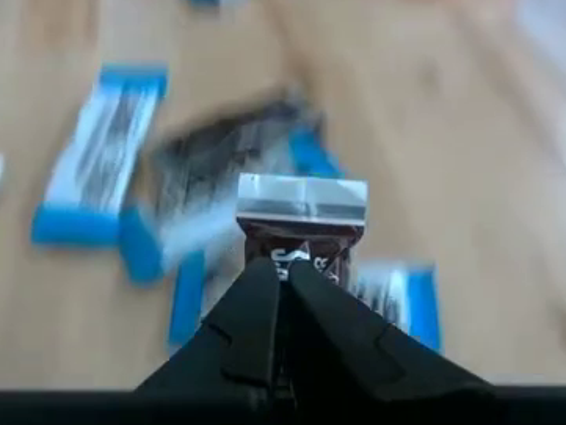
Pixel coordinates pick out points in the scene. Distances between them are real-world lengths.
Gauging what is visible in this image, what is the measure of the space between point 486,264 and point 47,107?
0.201m

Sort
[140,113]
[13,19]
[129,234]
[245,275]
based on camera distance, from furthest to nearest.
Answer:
[13,19], [140,113], [129,234], [245,275]

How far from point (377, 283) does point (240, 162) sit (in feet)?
0.239

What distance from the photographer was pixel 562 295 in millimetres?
201

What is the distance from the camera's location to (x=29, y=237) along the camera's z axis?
18.5 centimetres

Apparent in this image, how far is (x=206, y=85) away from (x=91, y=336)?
135 mm

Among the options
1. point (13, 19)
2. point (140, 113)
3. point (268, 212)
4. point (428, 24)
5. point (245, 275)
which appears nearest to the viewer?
point (245, 275)

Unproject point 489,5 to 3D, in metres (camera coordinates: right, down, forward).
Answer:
(0.129, -0.130, 0.326)

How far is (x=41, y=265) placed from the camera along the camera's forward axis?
0.179m

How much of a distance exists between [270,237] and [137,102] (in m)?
0.134

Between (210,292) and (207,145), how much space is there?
0.069 metres

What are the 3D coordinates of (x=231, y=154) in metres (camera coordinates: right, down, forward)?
(-0.022, -0.024, 0.210)

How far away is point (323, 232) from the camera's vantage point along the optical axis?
0.386 feet

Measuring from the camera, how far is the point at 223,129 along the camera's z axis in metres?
0.218

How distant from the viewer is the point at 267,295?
8.6cm

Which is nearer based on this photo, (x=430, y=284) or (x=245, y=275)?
(x=245, y=275)

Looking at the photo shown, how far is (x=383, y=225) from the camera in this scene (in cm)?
21.0

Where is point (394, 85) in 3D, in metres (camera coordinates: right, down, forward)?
(0.056, -0.065, 0.266)

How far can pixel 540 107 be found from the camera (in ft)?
0.880

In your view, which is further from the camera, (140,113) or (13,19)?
(13,19)

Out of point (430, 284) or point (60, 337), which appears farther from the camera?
point (430, 284)

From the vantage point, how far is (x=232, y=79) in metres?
0.254

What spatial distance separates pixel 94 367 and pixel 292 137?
0.122m
